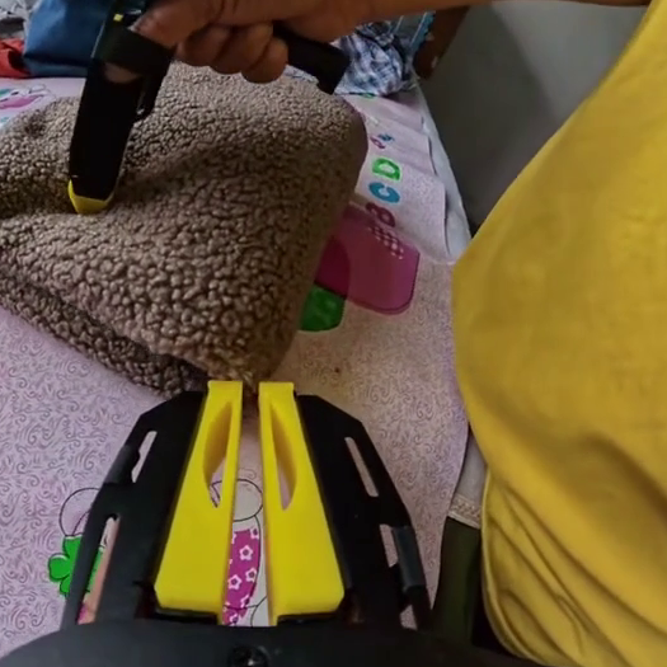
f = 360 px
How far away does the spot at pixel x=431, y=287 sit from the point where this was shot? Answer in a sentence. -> The spot at pixel x=431, y=287 has a depth from the camera of 15.5 inches.
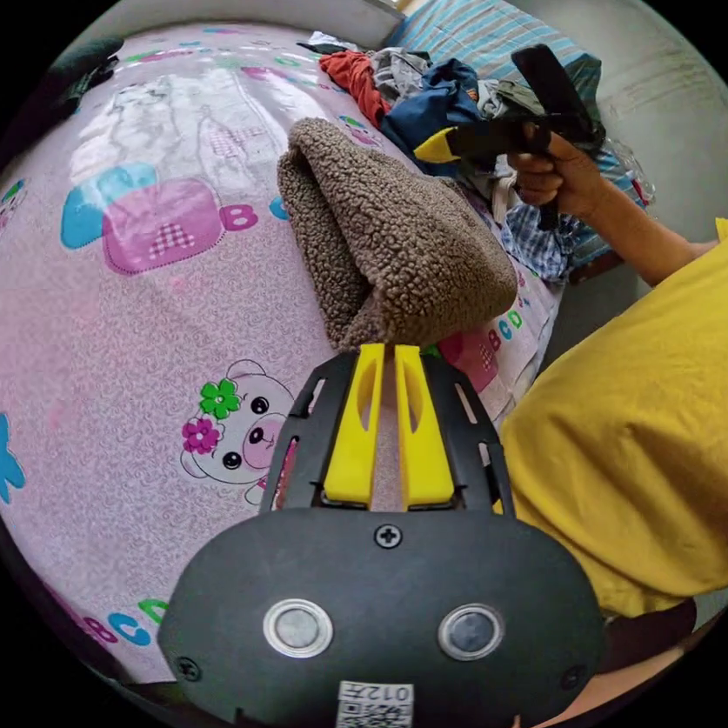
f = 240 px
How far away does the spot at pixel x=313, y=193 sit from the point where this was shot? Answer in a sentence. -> The spot at pixel x=313, y=193 has a depth from the camera of 8.6 inches.
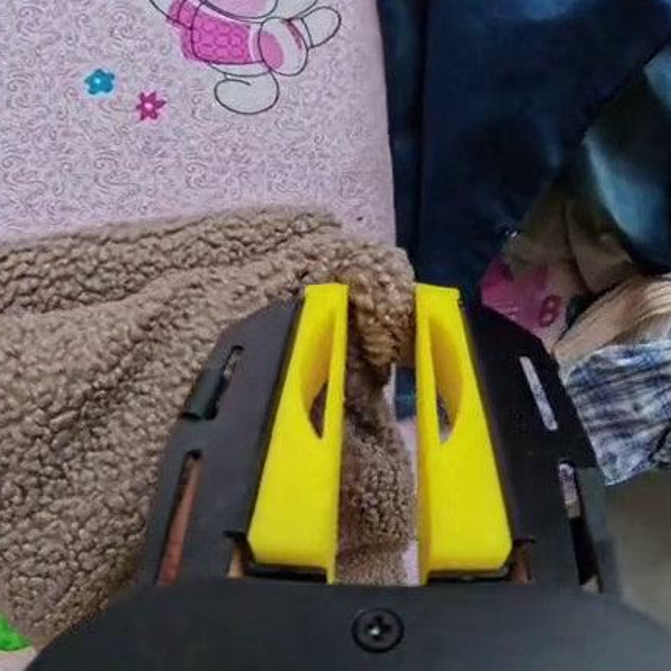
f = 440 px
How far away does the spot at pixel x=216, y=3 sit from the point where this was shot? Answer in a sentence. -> The spot at pixel x=216, y=3 has a depth from the camera of 8.0 inches.
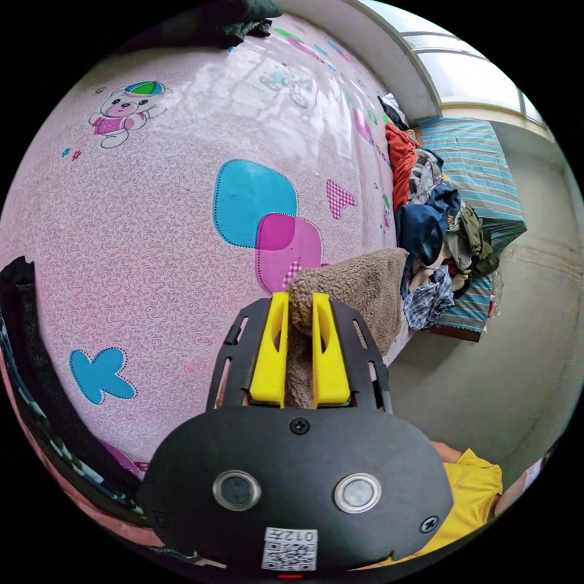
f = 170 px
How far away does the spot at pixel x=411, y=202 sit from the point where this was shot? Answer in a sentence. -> The spot at pixel x=411, y=202 has a depth from the camera of 23.3 inches.
